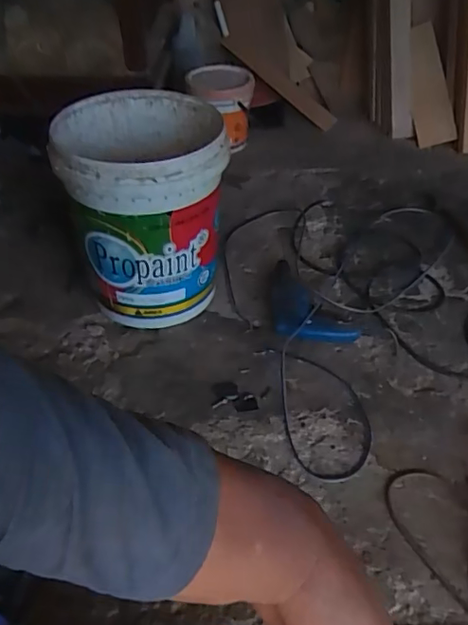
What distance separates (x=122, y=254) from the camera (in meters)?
0.944

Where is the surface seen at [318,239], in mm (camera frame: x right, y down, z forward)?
(209, -179, 1326)

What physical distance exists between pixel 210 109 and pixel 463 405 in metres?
0.717

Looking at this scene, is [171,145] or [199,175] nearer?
[199,175]

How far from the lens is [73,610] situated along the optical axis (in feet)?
2.348

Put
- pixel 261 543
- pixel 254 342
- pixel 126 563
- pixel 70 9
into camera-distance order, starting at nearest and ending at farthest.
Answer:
pixel 126 563 < pixel 261 543 < pixel 254 342 < pixel 70 9

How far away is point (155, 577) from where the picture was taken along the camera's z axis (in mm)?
260

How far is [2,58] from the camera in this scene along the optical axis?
117.5 cm

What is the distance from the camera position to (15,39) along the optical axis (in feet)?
3.954

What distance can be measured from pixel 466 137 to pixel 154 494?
168.2cm

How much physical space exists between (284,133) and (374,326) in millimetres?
914

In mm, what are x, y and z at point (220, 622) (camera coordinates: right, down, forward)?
(-18, 412, 699)

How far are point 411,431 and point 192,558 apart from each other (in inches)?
28.48

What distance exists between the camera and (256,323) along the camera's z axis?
1.104 meters

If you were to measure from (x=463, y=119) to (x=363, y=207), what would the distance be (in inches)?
19.56

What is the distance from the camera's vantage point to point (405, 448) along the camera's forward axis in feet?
2.907

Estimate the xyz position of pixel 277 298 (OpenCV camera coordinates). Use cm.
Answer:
(9.1, -2.9, 113.1)

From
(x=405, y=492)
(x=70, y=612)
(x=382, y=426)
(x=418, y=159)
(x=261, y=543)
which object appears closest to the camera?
(x=261, y=543)

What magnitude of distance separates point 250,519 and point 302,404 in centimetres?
66.1

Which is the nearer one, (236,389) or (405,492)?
(405,492)

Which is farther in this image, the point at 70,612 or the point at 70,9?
the point at 70,9

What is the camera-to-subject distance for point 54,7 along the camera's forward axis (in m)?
1.290

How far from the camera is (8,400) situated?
201mm
